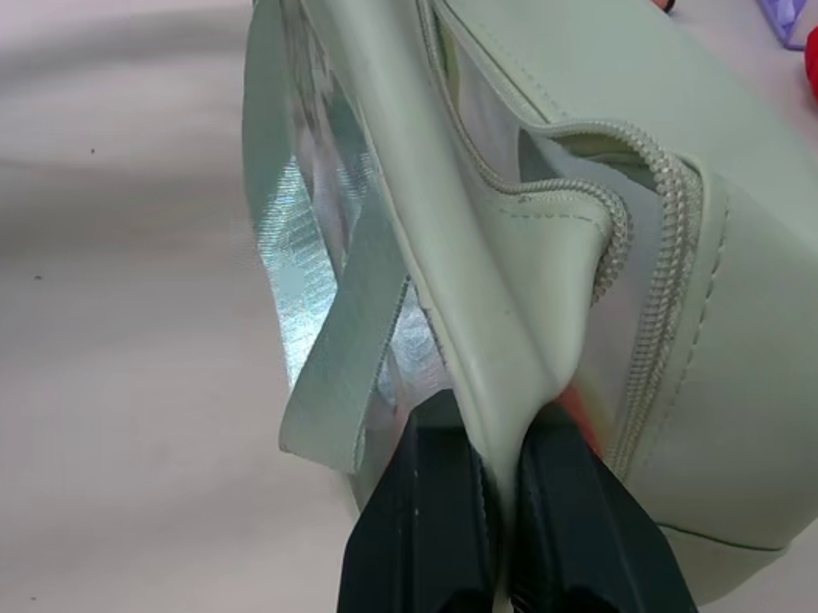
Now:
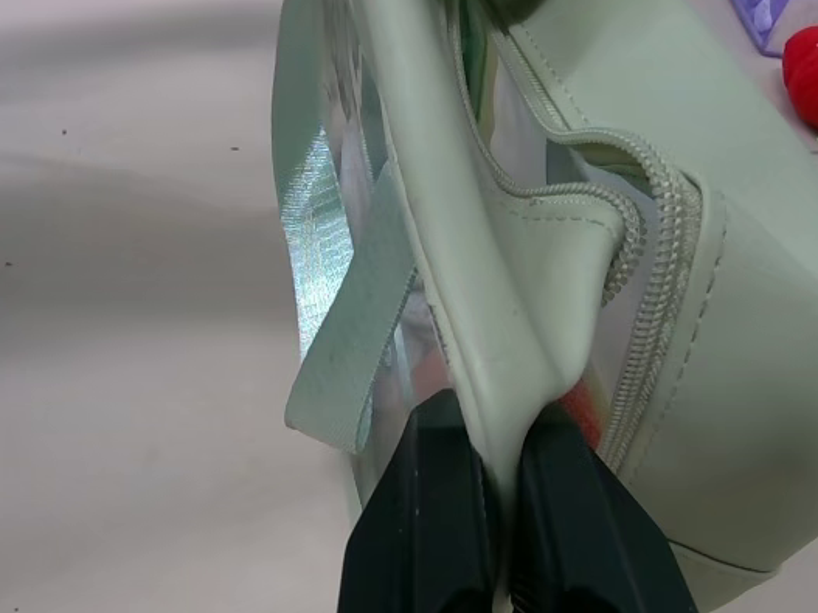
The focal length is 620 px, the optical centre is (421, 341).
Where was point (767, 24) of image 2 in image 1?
[790, 16]
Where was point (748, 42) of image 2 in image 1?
[772, 36]
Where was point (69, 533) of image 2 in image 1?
[80, 528]
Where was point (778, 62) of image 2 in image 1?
[801, 56]
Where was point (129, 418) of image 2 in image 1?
[140, 419]
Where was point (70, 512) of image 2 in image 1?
[82, 509]
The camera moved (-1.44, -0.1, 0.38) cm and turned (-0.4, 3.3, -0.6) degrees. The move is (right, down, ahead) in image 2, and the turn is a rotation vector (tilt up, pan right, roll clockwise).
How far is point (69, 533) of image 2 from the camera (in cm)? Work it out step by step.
In image 1: (80, 528)
Lens distortion: small
Without the rotation = (80, 528) rotated by (0.4, -3.3, 0.6) degrees = (31, 526)
Shift in x = 31 − 69 = -38 px
Pixels from centre = 31 − 421 = -390 px
Depth = (focal length × move right − pixels from centre × move ahead) / shift = (620 × (-1.44) − (-390) × 0.38) / (-38) = (-892.8 − (-148.2)) / (-38) = -744.6 / (-38) = 19.6 cm
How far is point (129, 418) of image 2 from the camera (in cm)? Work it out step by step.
In image 1: (140, 419)
Lens distortion: small
Without the rotation = (140, 419) rotated by (0.4, -3.3, 0.6) degrees = (95, 414)
Shift in x = 95 − 129 = -34 px
Pixels from centre = 95 − 421 = -326 px
Depth = (focal length × move right − pixels from centre × move ahead) / shift = (620 × (-1.44) − (-326) × 0.38) / (-34) = (-892.8 − (-123.88)) / (-34) = -768.92 / (-34) = 22.6 cm
